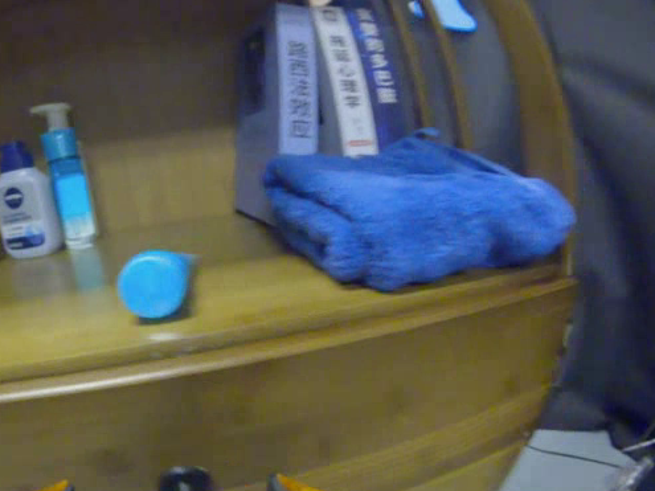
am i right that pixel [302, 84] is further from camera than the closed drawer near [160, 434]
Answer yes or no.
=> Yes
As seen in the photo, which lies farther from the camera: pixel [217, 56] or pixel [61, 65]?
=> Pixel [217, 56] sits farther back.
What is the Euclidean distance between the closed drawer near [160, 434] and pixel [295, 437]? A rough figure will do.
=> Around 7 centimeters.
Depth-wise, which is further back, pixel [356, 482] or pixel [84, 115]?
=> That would be pixel [84, 115].
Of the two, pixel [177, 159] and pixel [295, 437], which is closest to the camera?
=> Should be pixel [295, 437].
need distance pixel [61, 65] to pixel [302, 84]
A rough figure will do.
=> Close to 29 centimeters.
